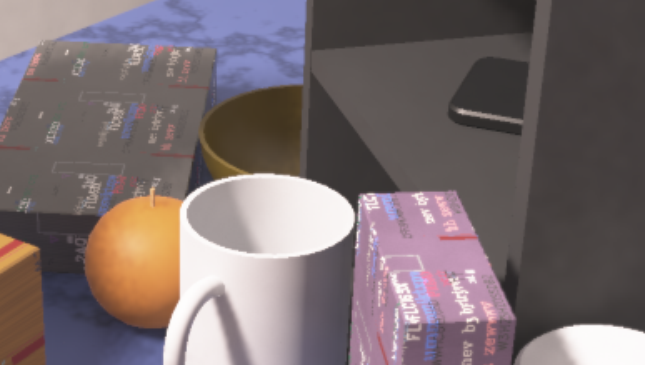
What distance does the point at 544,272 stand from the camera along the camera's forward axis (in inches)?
23.56

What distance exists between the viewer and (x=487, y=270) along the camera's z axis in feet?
1.79

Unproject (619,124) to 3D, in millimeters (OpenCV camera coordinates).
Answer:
(107, -21, 578)

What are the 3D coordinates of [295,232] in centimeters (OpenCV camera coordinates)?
(-1.3, 2.5, 80.0)

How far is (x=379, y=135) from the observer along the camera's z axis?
0.74 metres

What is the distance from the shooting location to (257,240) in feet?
2.64

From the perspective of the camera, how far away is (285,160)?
100.5 centimetres

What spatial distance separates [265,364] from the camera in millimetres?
745

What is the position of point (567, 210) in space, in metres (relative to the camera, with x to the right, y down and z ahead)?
(0.090, 0.010, 0.588)

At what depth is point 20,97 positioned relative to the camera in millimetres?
1008

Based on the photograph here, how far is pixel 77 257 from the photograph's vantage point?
2.920ft

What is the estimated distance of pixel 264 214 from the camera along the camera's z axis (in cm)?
79.8
